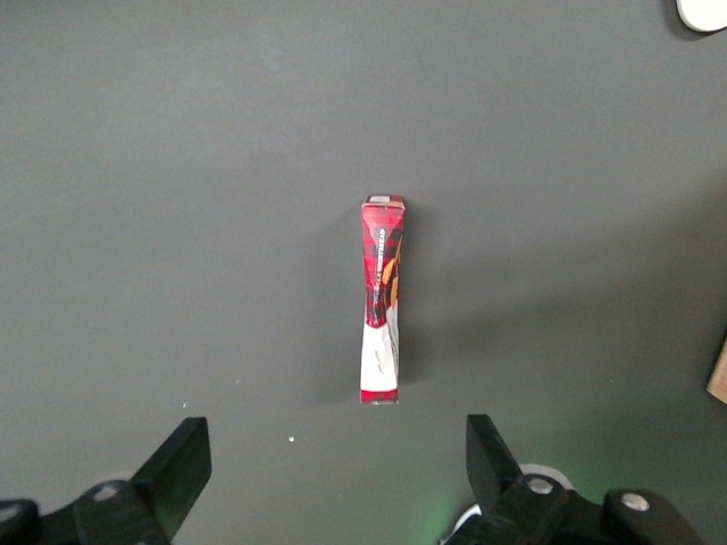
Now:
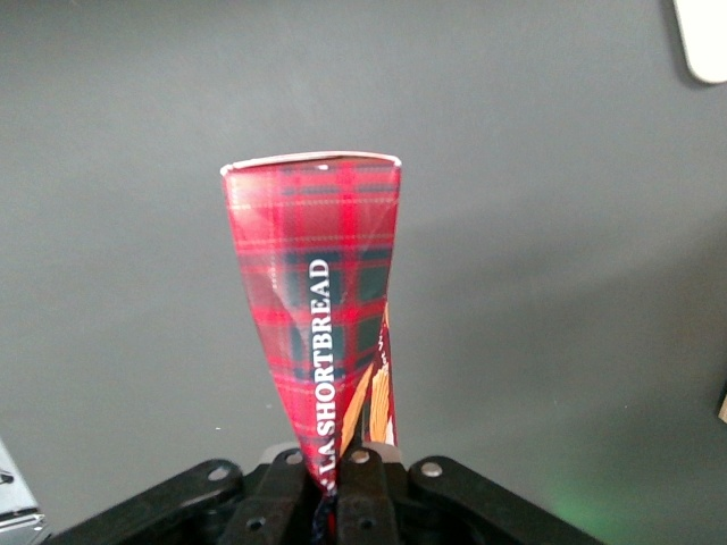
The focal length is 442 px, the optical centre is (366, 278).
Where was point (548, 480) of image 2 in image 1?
[530, 459]
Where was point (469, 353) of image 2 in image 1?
[448, 324]
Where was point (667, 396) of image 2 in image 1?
[654, 370]
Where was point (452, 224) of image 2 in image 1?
[429, 186]
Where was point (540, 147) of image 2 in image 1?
[521, 102]
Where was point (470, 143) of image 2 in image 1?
[448, 98]
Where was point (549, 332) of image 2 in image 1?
[531, 301]
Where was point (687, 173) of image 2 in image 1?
[677, 131]
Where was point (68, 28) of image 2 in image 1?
out of view
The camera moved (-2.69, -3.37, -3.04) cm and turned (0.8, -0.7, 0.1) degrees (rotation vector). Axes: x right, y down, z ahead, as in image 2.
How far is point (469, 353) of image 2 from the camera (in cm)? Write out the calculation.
Same point in image 1: (448, 324)
Lens distortion: small
Without the rotation = (448, 324) rotated by (-0.8, 0.7, -0.1) degrees = (454, 330)
Parallax in y = 330 − 353 = -23 px
Pixels from centre = 330 − 278 = 52 px
Depth = (focal length × move down − pixels from centre × move ahead) / parallax = (442 × (-3.37) − 52 × (-3.04)) / (-23) = (-1489.54 − (-158.08)) / (-23) = -1331.46 / (-23) = 57.9 cm
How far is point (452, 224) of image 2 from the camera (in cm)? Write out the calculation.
Same point in image 1: (429, 186)
Lens distortion: small
Without the rotation = (429, 186) rotated by (-0.8, 0.7, -0.1) degrees = (434, 192)
Parallax in y = 192 − 224 = -32 px
Pixels from centre = 192 − 278 = -86 px
Depth = (focal length × move down − pixels from centre × move ahead) / parallax = (442 × (-3.37) − (-86) × (-3.04)) / (-32) = (-1489.54 − 261.44) / (-32) = -1750.98 / (-32) = 54.7 cm
